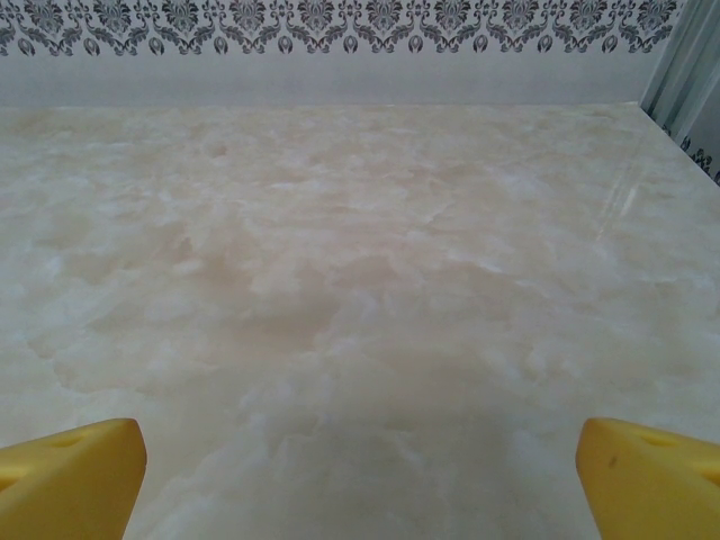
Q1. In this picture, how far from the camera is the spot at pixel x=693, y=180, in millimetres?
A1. Approximately 321 mm.

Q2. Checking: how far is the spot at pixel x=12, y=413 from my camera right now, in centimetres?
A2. Around 19.4 cm.

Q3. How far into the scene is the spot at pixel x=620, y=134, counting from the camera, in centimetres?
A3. Around 37.0 cm.

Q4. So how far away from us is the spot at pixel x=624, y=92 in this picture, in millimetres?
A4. 433 mm from the camera.

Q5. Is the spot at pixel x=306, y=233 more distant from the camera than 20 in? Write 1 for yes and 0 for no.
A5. 0

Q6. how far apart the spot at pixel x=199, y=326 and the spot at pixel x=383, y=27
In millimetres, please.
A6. It comes to 319 mm.

